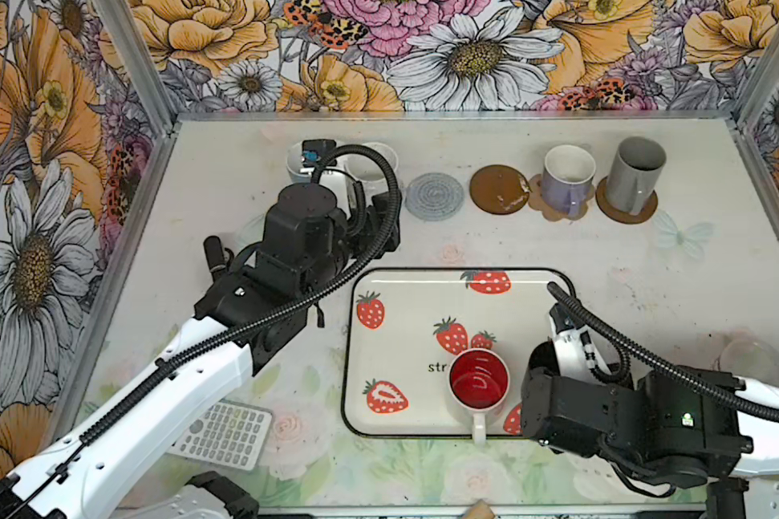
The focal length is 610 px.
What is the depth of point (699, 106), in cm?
129.0
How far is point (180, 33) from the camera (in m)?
1.137
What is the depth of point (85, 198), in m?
1.002
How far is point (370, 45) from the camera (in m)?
1.159
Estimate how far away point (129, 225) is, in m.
1.133
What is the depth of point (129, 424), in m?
0.455
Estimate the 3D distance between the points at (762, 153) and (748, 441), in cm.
92.9
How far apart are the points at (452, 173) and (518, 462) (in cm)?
52.8
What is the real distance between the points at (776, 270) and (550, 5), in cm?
59.7
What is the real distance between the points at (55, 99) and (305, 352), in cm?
53.9
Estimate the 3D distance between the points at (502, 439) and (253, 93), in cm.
82.4
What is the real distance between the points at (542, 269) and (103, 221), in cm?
75.8
